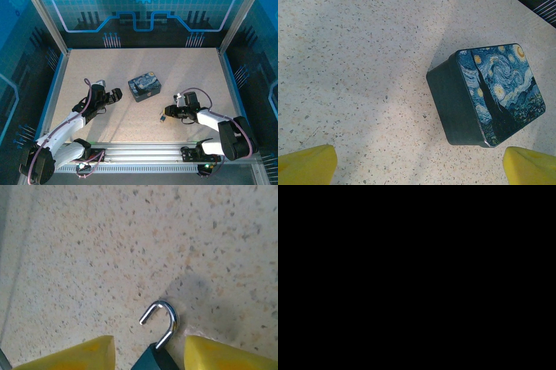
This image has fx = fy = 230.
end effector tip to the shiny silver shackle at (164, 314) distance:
0.03 metres.
